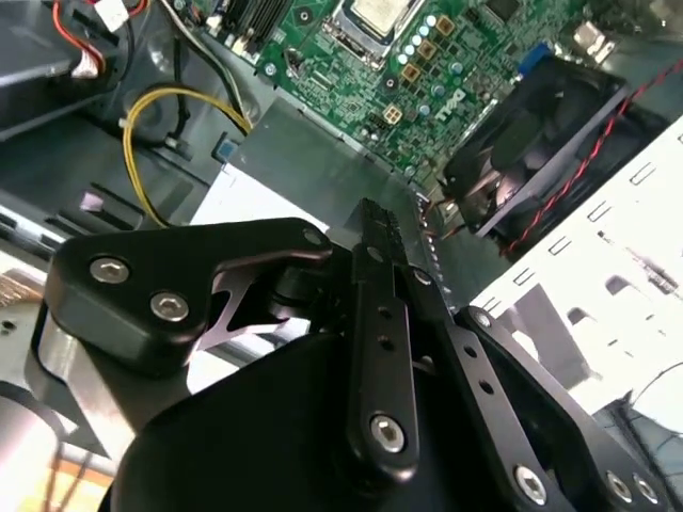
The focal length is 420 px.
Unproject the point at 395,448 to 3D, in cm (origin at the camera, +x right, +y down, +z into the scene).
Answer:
(0.8, 2.9, 6.2)

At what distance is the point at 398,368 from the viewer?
0.08 meters

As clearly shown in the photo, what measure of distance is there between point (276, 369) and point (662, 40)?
0.27 metres

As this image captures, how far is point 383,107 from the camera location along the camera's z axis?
0.32 metres

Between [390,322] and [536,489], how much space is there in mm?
39

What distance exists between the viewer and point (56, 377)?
8.0 centimetres

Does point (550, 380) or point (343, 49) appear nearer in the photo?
point (550, 380)

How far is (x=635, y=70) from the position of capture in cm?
22.1

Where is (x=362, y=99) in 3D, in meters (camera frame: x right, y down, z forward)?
(0.016, -0.115, 0.314)

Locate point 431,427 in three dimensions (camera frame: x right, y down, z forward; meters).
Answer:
(0.017, 0.032, 0.078)

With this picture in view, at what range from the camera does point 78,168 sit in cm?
28.5

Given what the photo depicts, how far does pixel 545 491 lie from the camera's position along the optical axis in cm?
6.5

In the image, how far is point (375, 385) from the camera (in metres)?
0.07

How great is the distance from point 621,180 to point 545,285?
25.2 centimetres

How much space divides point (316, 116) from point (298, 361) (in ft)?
0.91

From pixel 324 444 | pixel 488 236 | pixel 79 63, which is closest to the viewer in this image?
pixel 324 444

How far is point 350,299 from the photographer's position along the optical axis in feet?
0.32

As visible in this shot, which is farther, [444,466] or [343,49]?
[343,49]

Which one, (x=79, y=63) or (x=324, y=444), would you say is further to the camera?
(x=79, y=63)

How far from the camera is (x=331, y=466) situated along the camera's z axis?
62 mm

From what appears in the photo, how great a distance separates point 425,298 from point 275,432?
0.06 meters

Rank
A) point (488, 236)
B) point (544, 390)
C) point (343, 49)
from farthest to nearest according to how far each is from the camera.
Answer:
1. point (343, 49)
2. point (488, 236)
3. point (544, 390)

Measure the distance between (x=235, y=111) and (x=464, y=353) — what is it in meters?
0.27
